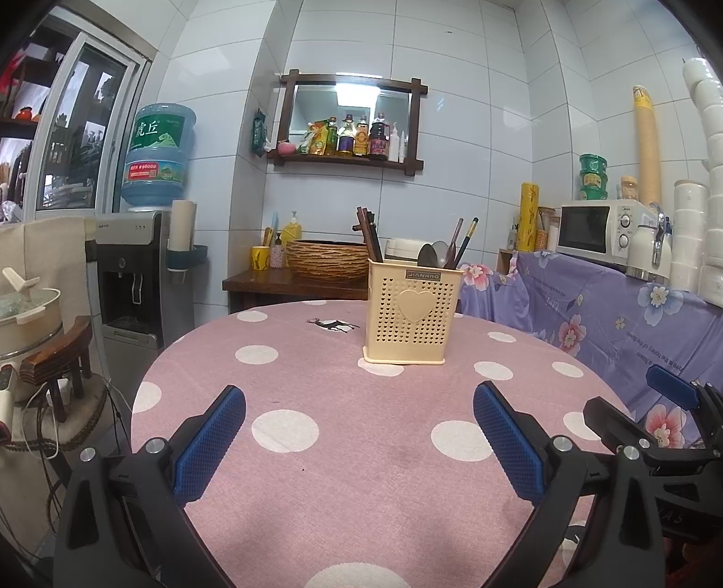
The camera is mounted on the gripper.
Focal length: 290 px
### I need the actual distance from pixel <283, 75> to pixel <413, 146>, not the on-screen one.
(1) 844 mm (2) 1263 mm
1

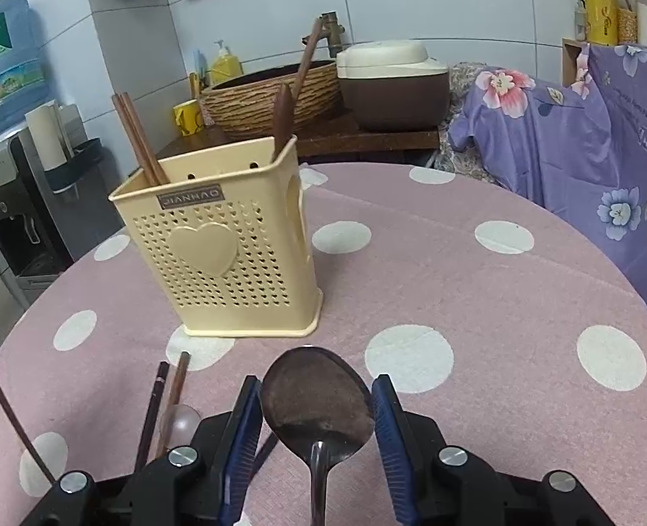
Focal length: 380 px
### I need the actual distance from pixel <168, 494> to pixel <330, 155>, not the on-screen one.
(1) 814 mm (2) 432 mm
1

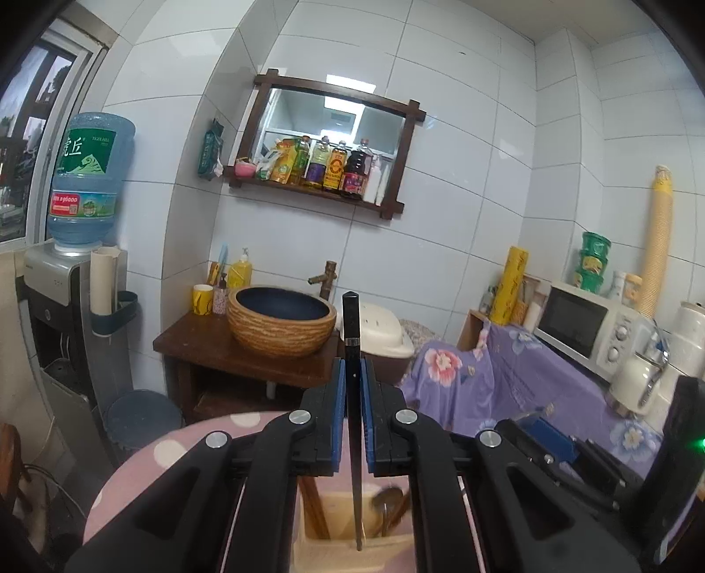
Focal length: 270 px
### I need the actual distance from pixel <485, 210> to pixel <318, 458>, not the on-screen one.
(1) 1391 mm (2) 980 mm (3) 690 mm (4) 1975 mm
1

